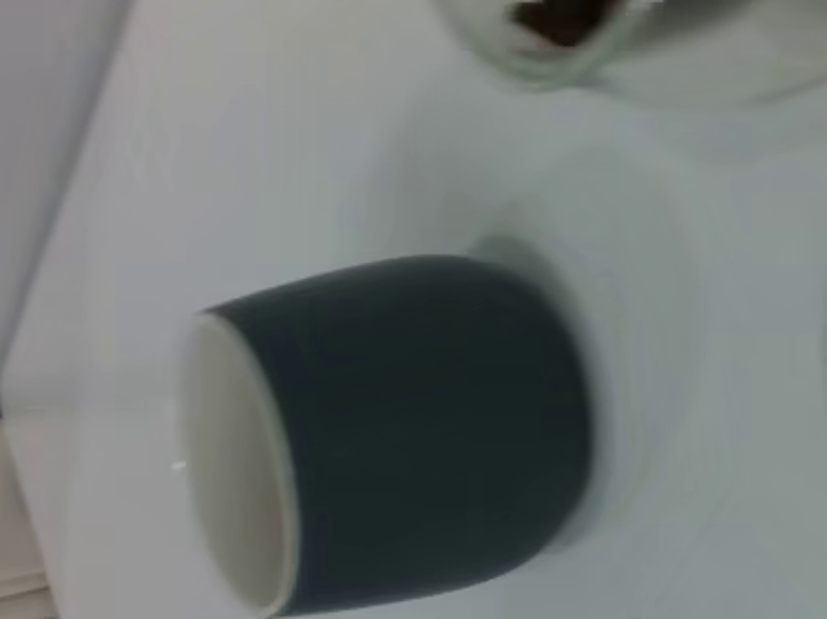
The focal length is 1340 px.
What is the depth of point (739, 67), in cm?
29.3
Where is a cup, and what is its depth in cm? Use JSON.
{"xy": [385, 416], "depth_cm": 32.3}
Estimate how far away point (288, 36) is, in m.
0.470
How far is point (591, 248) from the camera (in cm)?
34.8
